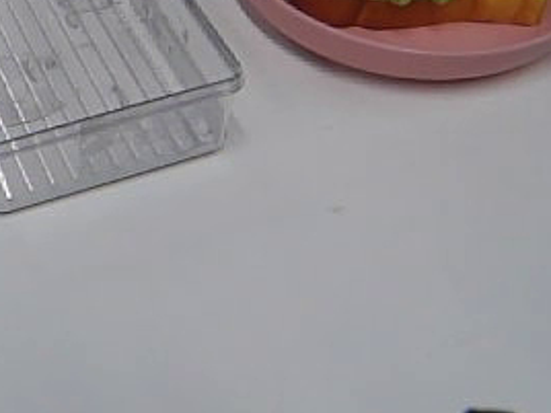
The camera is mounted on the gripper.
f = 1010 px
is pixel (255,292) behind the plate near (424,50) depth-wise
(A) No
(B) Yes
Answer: A
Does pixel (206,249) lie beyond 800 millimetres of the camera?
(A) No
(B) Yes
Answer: A
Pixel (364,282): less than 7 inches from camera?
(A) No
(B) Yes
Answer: A
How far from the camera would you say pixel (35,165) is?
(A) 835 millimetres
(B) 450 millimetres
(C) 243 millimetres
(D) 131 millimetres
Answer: B
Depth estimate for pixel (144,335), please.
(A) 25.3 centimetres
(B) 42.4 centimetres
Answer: B
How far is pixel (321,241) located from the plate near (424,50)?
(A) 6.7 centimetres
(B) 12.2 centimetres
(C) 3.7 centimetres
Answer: B
